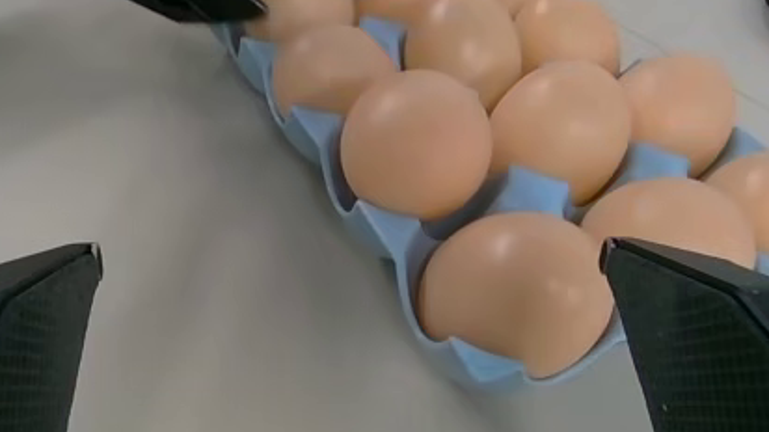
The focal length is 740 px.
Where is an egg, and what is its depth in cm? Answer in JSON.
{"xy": [512, 285], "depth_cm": 17.1}
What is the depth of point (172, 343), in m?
0.193
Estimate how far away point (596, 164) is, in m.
0.220
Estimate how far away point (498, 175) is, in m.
0.221
